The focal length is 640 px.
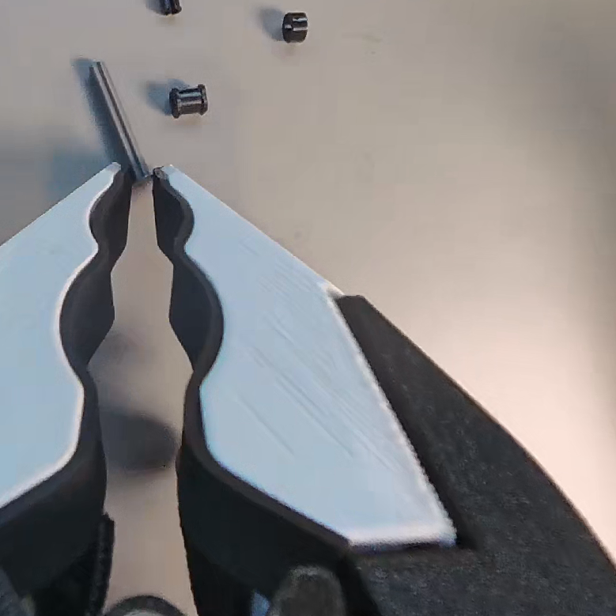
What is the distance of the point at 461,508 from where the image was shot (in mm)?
75

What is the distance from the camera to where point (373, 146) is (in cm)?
17.2

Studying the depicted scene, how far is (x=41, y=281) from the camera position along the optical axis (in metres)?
0.091

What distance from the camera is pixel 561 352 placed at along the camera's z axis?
0.194 metres

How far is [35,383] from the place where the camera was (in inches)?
3.00

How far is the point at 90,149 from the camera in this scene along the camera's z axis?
14.3 centimetres

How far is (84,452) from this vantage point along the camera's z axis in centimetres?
7.0

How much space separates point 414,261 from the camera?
0.582 feet
